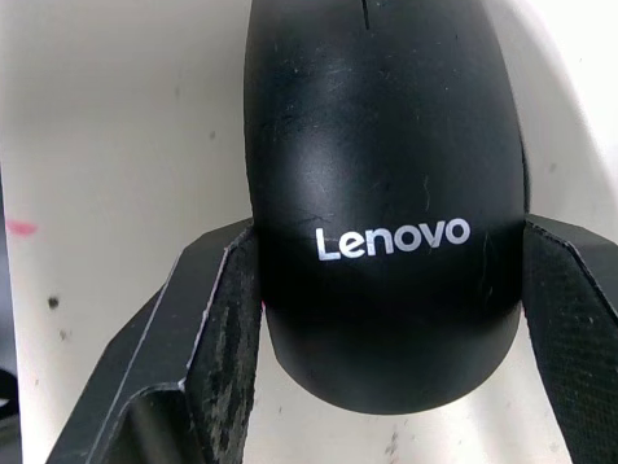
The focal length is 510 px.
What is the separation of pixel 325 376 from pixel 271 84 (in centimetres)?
5.5

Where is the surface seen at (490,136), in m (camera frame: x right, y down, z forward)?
(0.033, -0.017, 0.090)

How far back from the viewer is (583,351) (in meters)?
0.07

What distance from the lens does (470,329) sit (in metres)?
0.09

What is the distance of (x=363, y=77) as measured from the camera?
0.292 feet

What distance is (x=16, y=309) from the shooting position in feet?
0.48

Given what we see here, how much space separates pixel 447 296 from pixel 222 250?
1.47 inches

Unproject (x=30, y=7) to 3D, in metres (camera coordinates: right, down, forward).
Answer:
(-0.085, -0.069, 0.155)

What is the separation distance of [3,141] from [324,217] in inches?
4.56

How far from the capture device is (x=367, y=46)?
9.1 cm

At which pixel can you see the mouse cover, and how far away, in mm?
(381, 158), 85 mm

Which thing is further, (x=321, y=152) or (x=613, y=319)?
(x=321, y=152)

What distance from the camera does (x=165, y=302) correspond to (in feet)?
0.22

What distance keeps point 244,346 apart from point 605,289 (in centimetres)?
5.2

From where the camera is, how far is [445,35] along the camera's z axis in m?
0.09

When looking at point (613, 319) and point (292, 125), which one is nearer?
point (613, 319)

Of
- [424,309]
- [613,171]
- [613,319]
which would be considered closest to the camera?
[613,319]

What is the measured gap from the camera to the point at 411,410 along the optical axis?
0.09 metres
